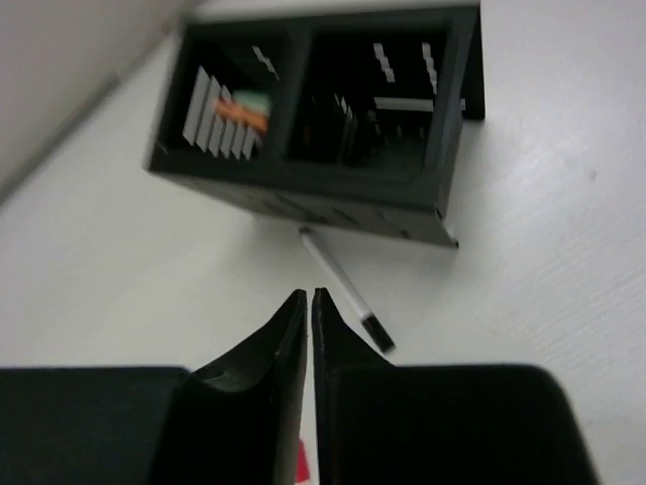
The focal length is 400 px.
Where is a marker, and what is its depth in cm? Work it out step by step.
Location: (326, 262)
Edge pixels: (302, 229), (390, 349)
Apparent size = sqrt((390 - 302)^2 + (349 - 229)^2) = 149 px
True size: about 13.2 cm
Distance = focal length * true size / apparent size = 400 * 13.2 / 149 = 35.4 cm
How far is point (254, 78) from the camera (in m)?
0.295
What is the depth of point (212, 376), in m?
0.072
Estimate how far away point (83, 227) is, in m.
0.503
